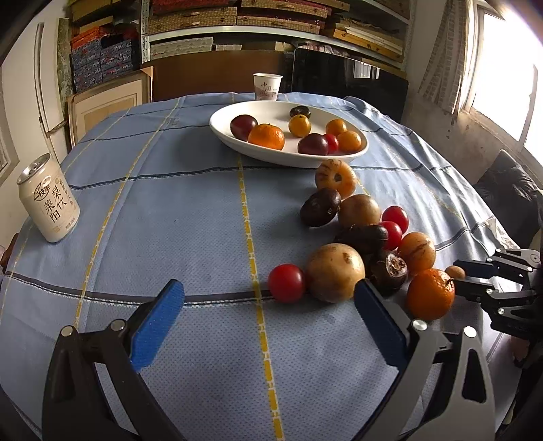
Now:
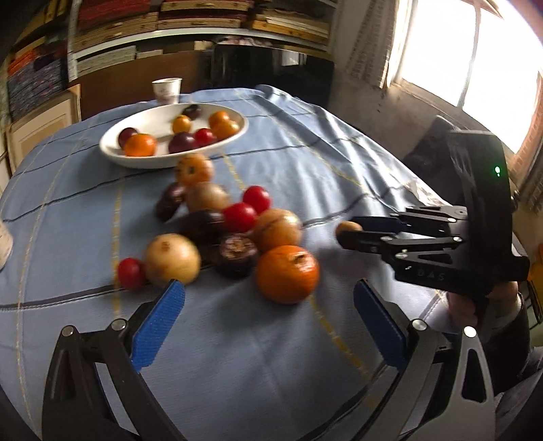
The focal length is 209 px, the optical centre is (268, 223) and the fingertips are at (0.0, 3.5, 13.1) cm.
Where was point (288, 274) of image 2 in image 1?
[444, 295]
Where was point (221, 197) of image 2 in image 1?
[379, 213]
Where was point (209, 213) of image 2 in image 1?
[380, 230]
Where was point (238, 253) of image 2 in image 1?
[396, 271]
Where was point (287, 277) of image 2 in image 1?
[441, 297]
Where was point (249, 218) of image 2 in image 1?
[399, 238]
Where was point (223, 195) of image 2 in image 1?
[380, 212]
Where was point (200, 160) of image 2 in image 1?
[347, 169]
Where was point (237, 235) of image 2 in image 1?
[392, 253]
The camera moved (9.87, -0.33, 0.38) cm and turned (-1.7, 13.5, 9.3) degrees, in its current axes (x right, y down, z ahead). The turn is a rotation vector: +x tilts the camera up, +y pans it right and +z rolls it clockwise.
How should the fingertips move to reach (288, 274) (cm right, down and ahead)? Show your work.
Same point in image 1: (444, 295)
Lens distortion: too large to triangulate
Depth ~ 13.9 cm
Right of the camera = (x - centre x) * depth / focal length = (288 - 268) * 13.9 / 209 = 1.3 cm
Down from the camera = (y - centre y) * depth / focal length = (274 - 223) * 13.9 / 209 = 3.4 cm
Offset = (right, down, depth) - fingertips = (1.3, 3.4, 13.9) - (0.0, 3.5, 13.1) = (1.3, -0.1, 0.8) cm
Between the fingers? maybe
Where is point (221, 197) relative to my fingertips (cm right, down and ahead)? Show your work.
Same point in image 1: (379, 213)
Lens distortion: too large to triangulate
Depth ~ 18.9 cm
Right of the camera = (x - centre x) * depth / focal length = (221 - 268) * 18.9 / 209 = -4.3 cm
Down from the camera = (y - centre y) * depth / focal length = (197 - 223) * 18.9 / 209 = -2.4 cm
Offset = (right, down, depth) - fingertips = (-4.3, -2.4, 18.9) - (0.0, 3.5, 13.1) = (-4.3, -5.9, 5.8) cm
Between the fingers? no
